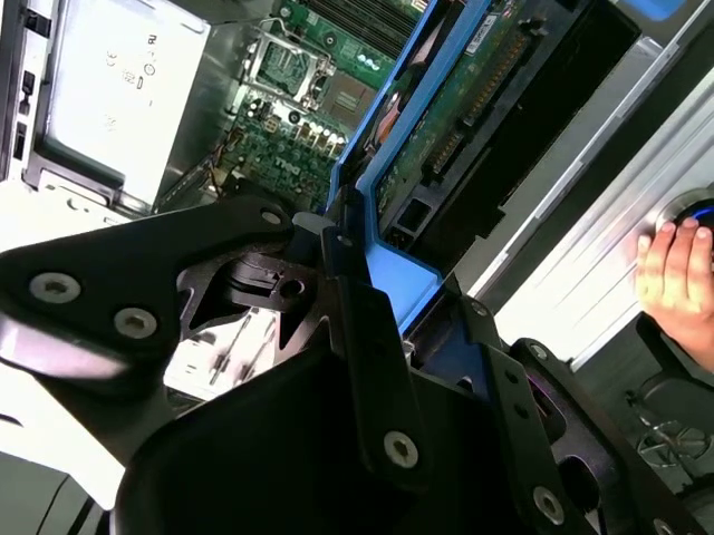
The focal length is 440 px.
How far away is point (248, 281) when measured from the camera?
0.105 metres

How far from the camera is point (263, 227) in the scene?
10.4cm

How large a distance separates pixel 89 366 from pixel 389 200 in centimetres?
10.4

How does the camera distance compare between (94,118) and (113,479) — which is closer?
(113,479)

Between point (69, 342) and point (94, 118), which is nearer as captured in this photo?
point (69, 342)

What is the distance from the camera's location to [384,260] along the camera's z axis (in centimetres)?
13.3

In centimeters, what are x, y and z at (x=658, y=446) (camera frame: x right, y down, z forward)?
(120.6, 72.1, 173.5)

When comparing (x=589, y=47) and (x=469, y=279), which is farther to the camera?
(x=469, y=279)

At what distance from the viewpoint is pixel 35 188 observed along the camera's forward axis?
294 mm

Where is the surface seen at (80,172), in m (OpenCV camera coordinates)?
(-0.186, -0.063, 0.296)

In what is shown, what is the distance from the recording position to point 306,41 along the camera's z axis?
374 mm

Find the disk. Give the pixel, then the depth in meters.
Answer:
[468,78], 0.125 meters

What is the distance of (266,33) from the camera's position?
35.9 centimetres

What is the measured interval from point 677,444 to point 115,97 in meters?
2.134

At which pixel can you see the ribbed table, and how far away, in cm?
[580, 258], 50.4 cm

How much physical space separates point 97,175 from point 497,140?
0.918 ft

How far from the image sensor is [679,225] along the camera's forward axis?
1.468ft

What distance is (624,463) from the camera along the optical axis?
3.64 inches

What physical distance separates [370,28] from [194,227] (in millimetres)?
343
